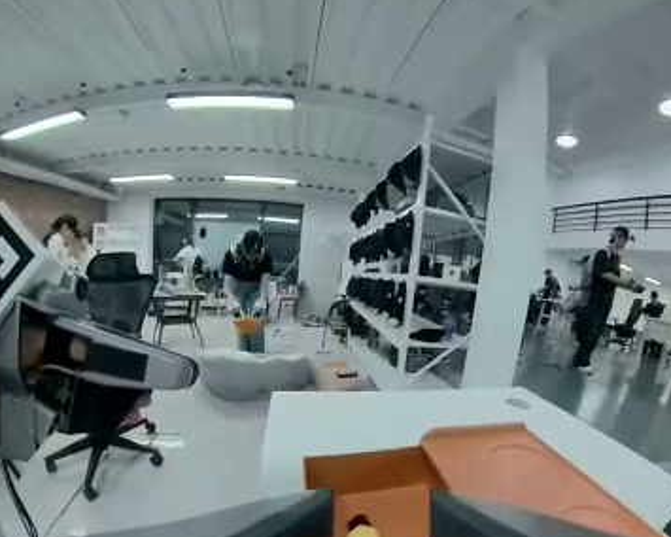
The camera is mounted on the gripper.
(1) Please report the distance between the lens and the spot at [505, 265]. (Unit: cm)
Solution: About 153.4 cm.
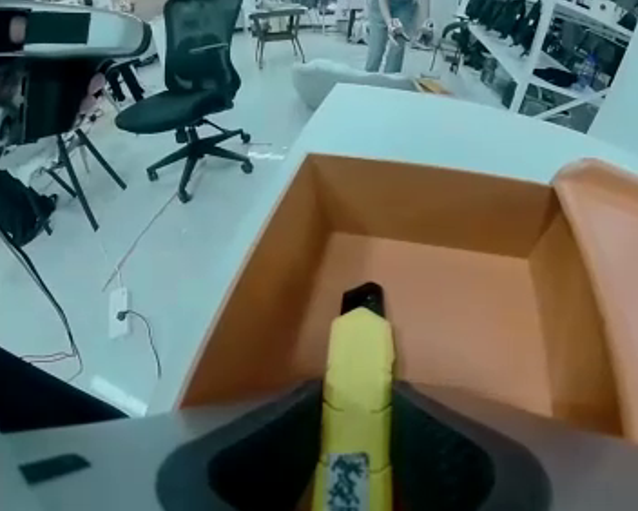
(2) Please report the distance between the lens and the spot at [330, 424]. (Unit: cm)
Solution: About 9.6 cm.
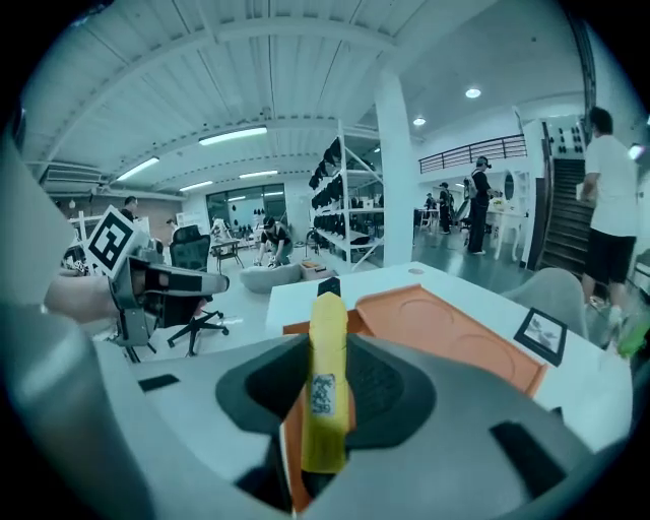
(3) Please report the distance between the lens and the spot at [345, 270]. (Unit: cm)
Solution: About 229.2 cm.
